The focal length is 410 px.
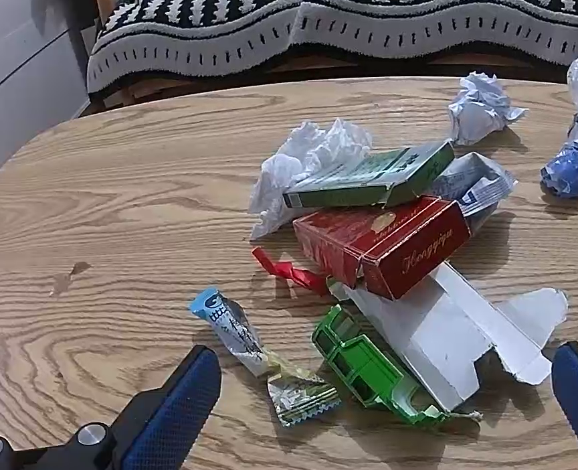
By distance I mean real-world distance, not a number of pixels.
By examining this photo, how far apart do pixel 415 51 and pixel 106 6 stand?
2.683 ft

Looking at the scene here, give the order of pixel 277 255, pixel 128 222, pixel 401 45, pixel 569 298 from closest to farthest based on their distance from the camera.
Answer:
pixel 569 298
pixel 277 255
pixel 128 222
pixel 401 45

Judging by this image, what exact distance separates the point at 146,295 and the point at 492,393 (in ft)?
0.75

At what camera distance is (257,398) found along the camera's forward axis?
8.33 inches

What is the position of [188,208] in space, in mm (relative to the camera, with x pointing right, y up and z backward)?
(-84, 21, -334)

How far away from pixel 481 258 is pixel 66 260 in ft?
1.08

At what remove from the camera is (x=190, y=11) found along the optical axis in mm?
852

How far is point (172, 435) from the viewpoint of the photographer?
0.09 metres

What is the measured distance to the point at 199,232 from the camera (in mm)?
311

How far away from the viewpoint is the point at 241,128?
409 mm

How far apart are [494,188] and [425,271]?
0.09 m

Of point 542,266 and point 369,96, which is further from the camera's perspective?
point 369,96

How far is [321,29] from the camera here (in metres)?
0.82

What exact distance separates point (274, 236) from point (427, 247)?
0.431ft

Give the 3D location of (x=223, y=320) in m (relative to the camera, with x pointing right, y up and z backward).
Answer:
(-0.037, -0.046, -0.221)

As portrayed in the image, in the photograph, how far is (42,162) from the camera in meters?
0.46

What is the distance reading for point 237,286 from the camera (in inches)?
10.56

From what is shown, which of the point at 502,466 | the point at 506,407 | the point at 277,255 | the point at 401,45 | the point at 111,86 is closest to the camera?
the point at 502,466

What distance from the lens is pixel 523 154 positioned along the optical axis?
312 millimetres

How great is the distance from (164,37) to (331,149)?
30.84 inches

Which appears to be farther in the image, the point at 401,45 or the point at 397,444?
the point at 401,45

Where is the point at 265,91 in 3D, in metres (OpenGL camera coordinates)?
(-0.032, 0.165, -0.460)

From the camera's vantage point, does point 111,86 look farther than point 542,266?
Yes
